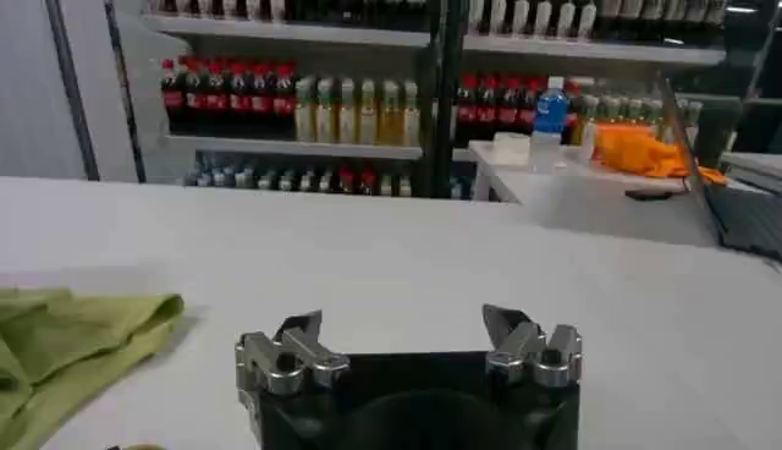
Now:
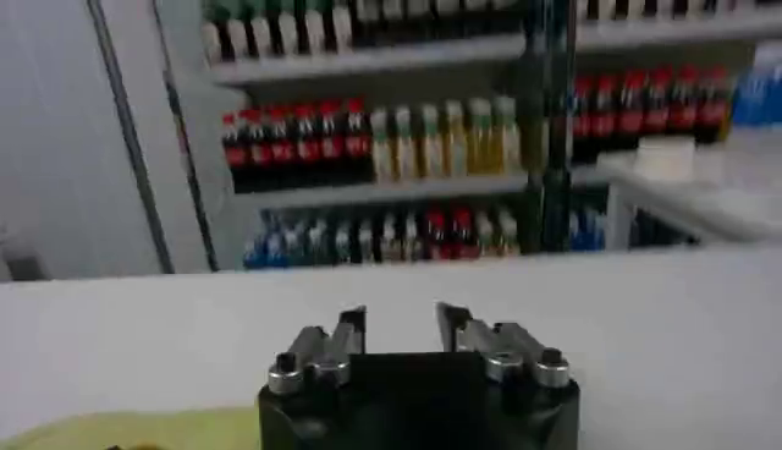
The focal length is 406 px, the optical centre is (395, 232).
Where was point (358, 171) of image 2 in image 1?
[282, 127]
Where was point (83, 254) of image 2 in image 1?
[7, 174]
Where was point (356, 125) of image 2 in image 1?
[283, 86]
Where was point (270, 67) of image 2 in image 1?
[210, 24]
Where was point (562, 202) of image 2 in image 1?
[445, 175]
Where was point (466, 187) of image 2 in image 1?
[371, 152]
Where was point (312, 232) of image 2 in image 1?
[238, 176]
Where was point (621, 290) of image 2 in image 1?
[396, 216]
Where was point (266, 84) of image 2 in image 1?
[206, 38]
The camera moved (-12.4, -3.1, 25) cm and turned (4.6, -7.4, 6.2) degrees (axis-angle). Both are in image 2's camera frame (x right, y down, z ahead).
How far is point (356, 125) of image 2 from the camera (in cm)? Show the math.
Same point in image 1: (283, 86)
Lens distortion: small
Corrected for the turn = (283, 86) rotated by (-4.6, 7.4, -6.2) degrees = (327, 135)
Disparity in x = 327 - 356 = -29 px
Pixels from centre = 327 - 395 = -68 px
Depth = (focal length * move right - pixels from centre * move ahead) / disparity = (406 * (-12.4) - (-68) * 25) / (-29) = (-5034.4 - (-1700)) / (-29) = -3334.4 / (-29) = 115.0 cm
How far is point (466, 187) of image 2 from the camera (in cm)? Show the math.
Same point in image 1: (371, 152)
Lens distortion: small
Corrected for the turn = (371, 152) rotated by (-4.6, 7.4, -6.2) degrees = (417, 186)
Disparity in x = 417 - 466 = -49 px
Pixels from centre = 417 - 395 = 22 px
Depth = (focal length * move right - pixels from centre * move ahead) / disparity = (406 * (-12.4) - 22 * 25) / (-49) = (-5034.4 - 550) / (-49) = -5584.4 / (-49) = 114.0 cm
